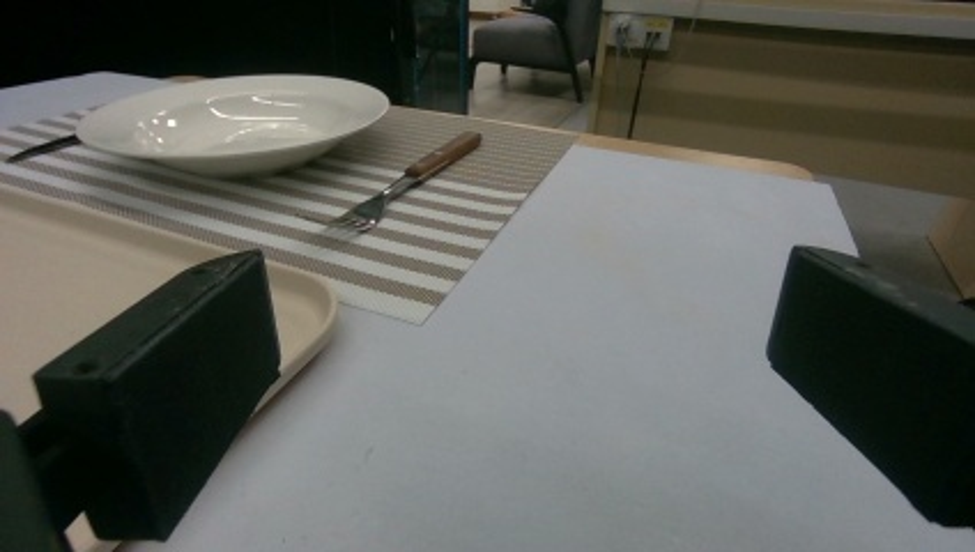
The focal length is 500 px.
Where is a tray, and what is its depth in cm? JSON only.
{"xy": [86, 258], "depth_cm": 25.6}
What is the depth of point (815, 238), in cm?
30.2
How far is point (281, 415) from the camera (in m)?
0.180
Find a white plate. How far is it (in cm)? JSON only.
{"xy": [235, 125], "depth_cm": 42.5}
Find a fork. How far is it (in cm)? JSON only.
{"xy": [364, 215], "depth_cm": 30.7}
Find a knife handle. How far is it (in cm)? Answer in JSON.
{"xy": [435, 162], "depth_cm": 36.5}
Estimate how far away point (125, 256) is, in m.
0.258
